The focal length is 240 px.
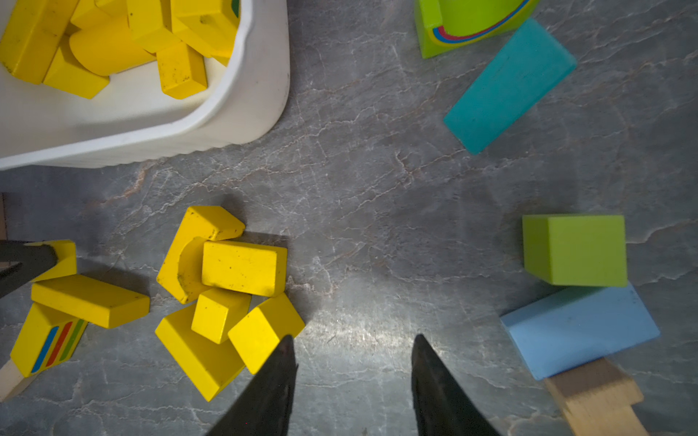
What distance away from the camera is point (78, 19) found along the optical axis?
0.183 metres

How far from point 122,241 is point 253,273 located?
0.479ft

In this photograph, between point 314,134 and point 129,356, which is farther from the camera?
point 129,356

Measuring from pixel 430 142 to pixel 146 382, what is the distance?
29.5cm

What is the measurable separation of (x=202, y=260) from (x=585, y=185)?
250 mm

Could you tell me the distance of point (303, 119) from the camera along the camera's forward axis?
0.579ft

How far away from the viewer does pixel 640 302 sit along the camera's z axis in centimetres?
11.8

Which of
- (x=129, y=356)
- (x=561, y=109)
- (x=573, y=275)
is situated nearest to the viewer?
(x=573, y=275)

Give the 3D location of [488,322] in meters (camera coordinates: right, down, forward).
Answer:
(0.083, 0.062, 0.147)

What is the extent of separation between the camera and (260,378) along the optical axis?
74 millimetres

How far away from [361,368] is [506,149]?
0.160 m

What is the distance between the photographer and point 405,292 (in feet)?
0.522

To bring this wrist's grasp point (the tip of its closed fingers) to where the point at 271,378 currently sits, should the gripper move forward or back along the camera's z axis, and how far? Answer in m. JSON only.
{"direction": "back", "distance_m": 0.022}

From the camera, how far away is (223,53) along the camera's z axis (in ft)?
0.520

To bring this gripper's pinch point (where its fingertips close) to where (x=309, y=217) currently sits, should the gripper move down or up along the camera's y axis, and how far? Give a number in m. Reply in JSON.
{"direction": "up", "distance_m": 0.048}

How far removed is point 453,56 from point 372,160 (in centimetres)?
7.7

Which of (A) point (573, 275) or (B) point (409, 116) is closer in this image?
(A) point (573, 275)

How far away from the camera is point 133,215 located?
214mm

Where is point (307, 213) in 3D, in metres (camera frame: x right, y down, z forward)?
(-0.031, 0.000, 0.176)

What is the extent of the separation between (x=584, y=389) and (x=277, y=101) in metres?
0.218

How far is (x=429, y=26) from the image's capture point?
0.129 metres

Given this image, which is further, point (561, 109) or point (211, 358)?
point (211, 358)

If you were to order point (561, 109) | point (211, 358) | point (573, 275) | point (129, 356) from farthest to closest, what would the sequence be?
point (129, 356)
point (211, 358)
point (561, 109)
point (573, 275)

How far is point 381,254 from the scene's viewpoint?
16.3 cm

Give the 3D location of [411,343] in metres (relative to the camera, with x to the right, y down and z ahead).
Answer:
(0.040, 0.079, 0.158)

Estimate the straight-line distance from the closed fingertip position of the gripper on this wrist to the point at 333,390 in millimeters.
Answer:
101

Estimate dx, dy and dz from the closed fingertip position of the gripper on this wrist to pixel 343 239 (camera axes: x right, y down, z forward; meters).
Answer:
(-0.005, -0.033, 0.074)
